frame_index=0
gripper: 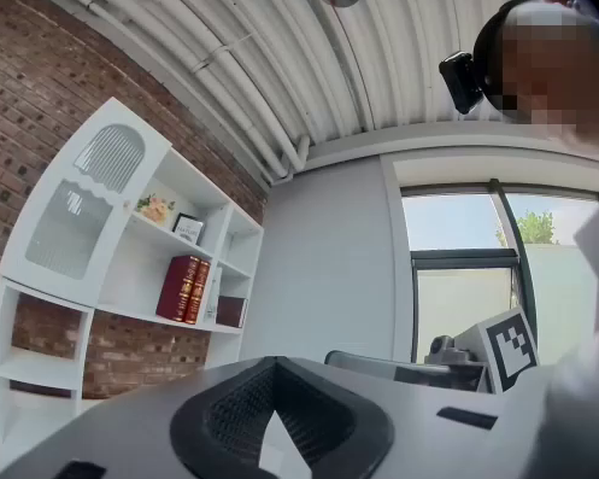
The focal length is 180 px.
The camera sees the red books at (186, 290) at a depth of 60.6 cm.
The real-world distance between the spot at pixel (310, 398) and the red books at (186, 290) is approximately 71.3 cm.
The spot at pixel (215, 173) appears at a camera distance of 120.0 cm.
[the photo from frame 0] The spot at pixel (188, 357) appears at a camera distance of 80.3 cm.
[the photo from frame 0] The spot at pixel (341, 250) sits 121.5 cm from the camera.
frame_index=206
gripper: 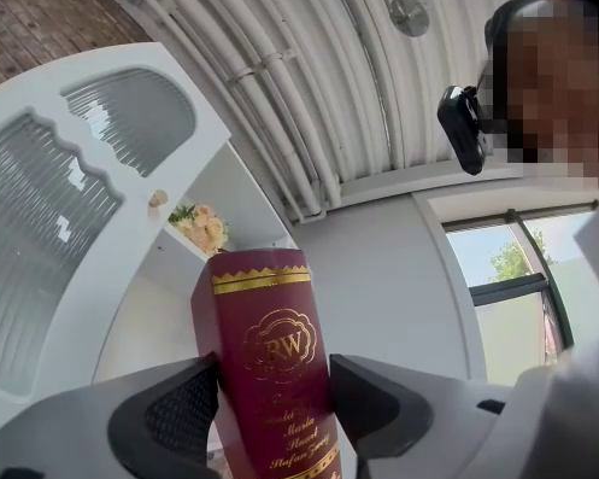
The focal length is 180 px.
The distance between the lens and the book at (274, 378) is 6.0 cm.
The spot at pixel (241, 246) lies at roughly 74.5 cm from the camera.
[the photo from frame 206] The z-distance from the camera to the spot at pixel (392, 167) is 153.7 cm.
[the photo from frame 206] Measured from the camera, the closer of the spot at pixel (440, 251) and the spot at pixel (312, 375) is the spot at pixel (312, 375).
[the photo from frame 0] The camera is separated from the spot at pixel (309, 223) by 142.0 cm.
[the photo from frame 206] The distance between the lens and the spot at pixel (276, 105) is 92.4 cm.
